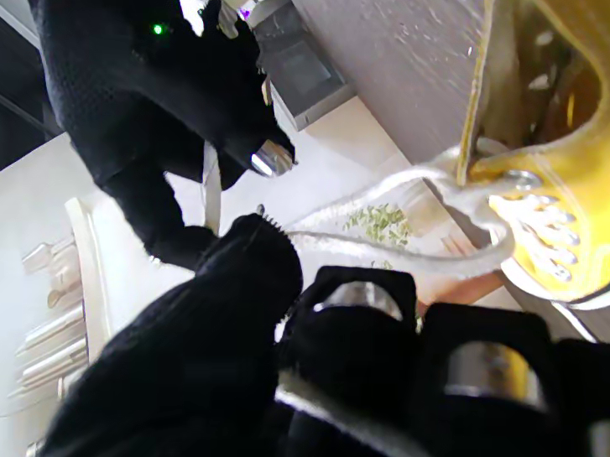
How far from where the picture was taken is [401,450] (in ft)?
0.196

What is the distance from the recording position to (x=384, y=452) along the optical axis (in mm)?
61

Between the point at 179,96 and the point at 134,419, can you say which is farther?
the point at 179,96

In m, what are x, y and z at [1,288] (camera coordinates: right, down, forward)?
(-0.472, 0.093, 0.771)

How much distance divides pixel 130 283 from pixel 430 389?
69.9cm

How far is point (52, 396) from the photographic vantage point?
0.666m

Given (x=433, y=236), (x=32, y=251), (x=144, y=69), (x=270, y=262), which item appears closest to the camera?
(x=270, y=262)

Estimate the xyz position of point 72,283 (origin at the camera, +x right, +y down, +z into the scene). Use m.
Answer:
(-0.348, 0.084, 0.736)

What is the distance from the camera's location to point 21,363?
2.310ft

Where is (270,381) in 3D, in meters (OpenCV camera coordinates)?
(-0.005, 0.023, 0.070)

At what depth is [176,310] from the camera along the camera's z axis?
72mm

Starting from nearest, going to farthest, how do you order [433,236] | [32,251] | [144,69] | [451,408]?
[451,408], [144,69], [433,236], [32,251]

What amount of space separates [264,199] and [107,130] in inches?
20.83

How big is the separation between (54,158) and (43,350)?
0.337 m

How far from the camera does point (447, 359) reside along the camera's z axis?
0.064m

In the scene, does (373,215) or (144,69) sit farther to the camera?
(373,215)

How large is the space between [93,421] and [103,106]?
0.438ft

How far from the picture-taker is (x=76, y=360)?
67.8 centimetres

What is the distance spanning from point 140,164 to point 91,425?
13.8 centimetres

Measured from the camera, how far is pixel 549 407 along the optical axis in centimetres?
5.6

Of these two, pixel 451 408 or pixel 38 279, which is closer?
pixel 451 408

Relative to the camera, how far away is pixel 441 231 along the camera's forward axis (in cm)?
55.7
